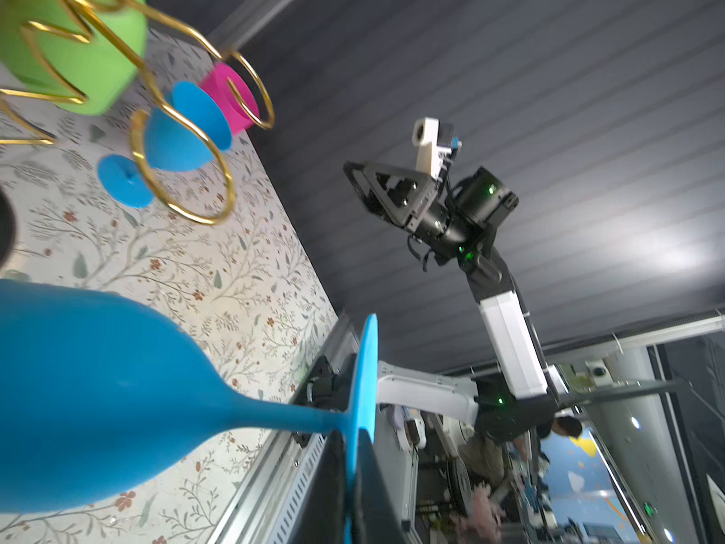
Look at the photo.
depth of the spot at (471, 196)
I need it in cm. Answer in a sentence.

Seen from the camera, the spot at (471, 196) lies at a depth of 43.6 cm.

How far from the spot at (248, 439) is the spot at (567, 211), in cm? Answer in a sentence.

The 3D distance between the spot at (567, 211) and the spot at (248, 439) comes to 78.2 cm.

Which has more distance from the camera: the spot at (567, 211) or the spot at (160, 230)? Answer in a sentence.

Between the spot at (160, 230) and the spot at (567, 211), the more distant from the lens is the spot at (567, 211).

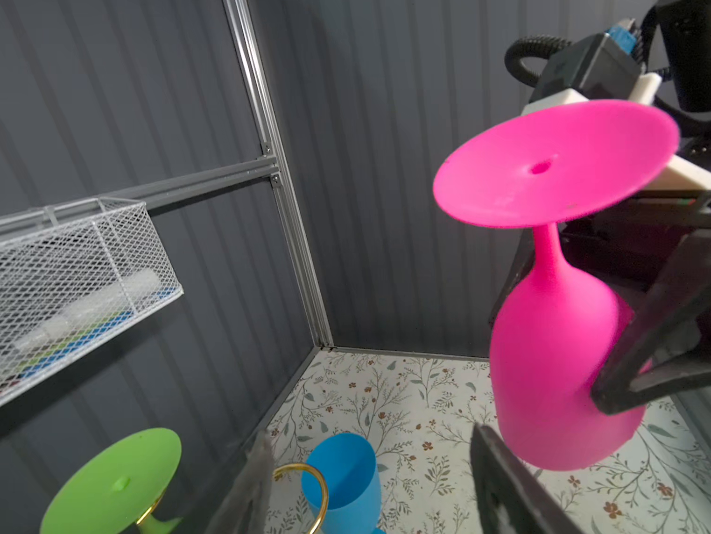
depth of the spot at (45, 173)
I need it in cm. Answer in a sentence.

Seen from the camera, the spot at (45, 173) lies at a depth of 37.8 cm.

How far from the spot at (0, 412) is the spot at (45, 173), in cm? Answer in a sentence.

The 3D distance between the spot at (45, 173) and the spot at (0, 412) comes to 24.3 cm.

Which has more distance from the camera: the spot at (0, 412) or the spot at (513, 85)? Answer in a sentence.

Between the spot at (513, 85) and the spot at (0, 412), the more distant from the lens is the spot at (513, 85).

